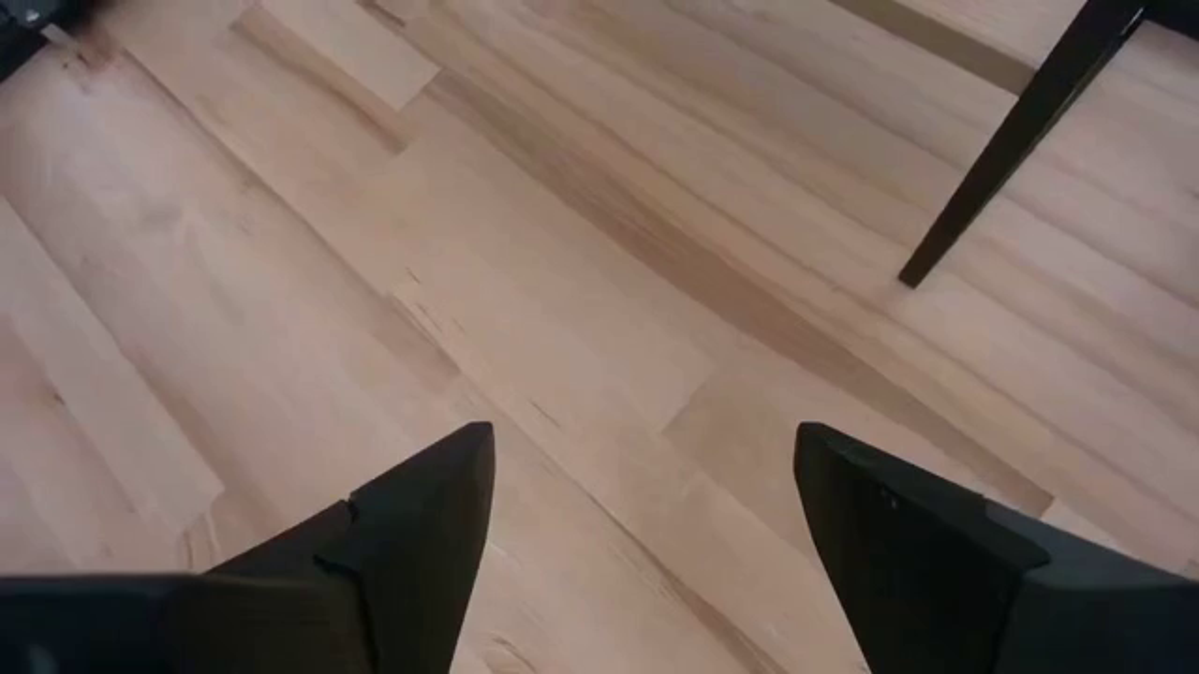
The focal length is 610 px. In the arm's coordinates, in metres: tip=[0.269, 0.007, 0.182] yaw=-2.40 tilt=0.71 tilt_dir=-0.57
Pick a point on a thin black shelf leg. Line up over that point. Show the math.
Thin black shelf leg: at (1083, 43)
Going straight down, the gripper lands at: (706, 507)
Error right in the image ≈ 0.119 m
Error up in the image ≈ 0.118 m
Image right, in the arm's axes = (cos(yaw), sin(yaw)) = (cos(-2.40), sin(-2.40)) = (-0.737, -0.675)
Image up, in the arm's axes = (-sin(yaw), cos(yaw)) = (0.675, -0.737)
Move = error right × image right + error up × image up = 0.119 × (-0.737, -0.675) + 0.118 × (0.675, -0.737) = (-0.008, -0.167) m
New position = tip + move = (0.269, 0.007) + (-0.008, -0.167) = (0.261, -0.160) m
Length of the move = √((-0.008)² + (-0.167)²) = 0.167 m
Already lined up (within 0.02 m)? 0.167 ≥ 0.02, so no
